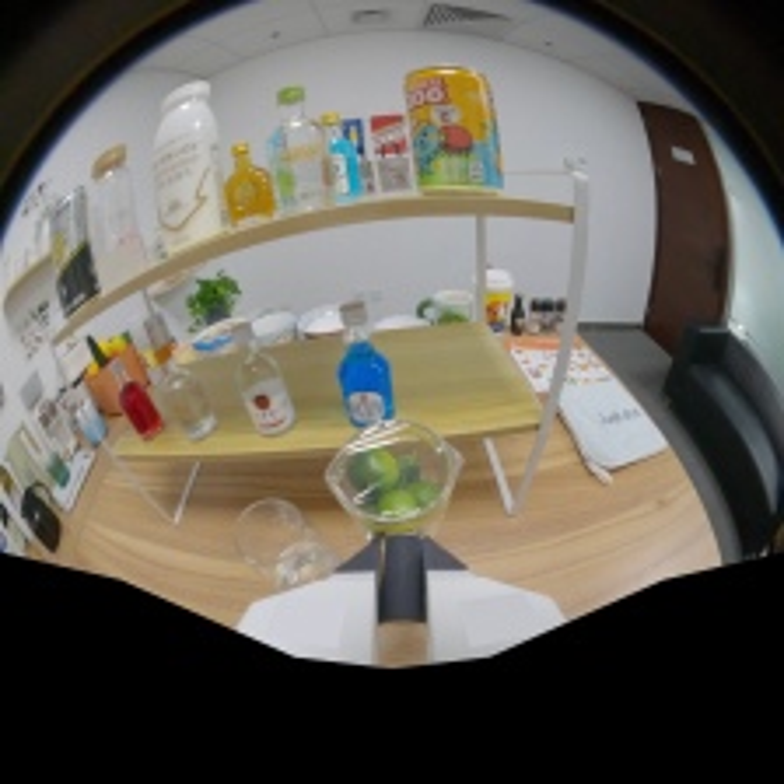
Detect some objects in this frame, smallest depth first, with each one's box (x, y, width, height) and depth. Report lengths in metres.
1. clear glass bottle: [276, 88, 60, 126]; 0.126 m
2. clear glass bottle: [340, 301, 56, 126]; 0.219 m
3. clear glass bottle: [234, 322, 64, 116]; 0.219 m
4. small amber bottle: [224, 144, 52, 84]; 0.224 m
5. clear glass bottle: [161, 360, 56, 81]; 0.226 m
6. red liquid bottle: [108, 357, 56, 84]; 0.233 m
7. clear drinking glass: [234, 497, 102, 95]; 0.256 m
8. two-tier wooden shelf: [52, 172, 536, 342]; 0.292 m
9. green potted plant: [186, 270, 56, 62]; 1.230 m

